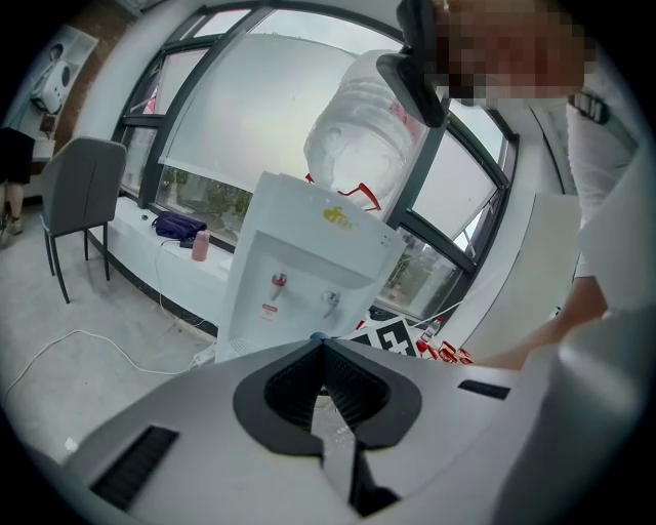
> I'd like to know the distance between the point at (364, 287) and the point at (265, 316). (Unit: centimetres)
23.0 centimeters
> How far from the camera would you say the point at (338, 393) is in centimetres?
8.1 centimeters
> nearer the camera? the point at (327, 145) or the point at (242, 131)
the point at (327, 145)
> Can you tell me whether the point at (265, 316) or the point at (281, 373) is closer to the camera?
the point at (281, 373)
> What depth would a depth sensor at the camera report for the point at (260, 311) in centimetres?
32.6 centimeters
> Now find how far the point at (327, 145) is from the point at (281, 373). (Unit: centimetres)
34.1 centimeters
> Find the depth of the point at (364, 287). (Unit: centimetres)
30.8 centimeters
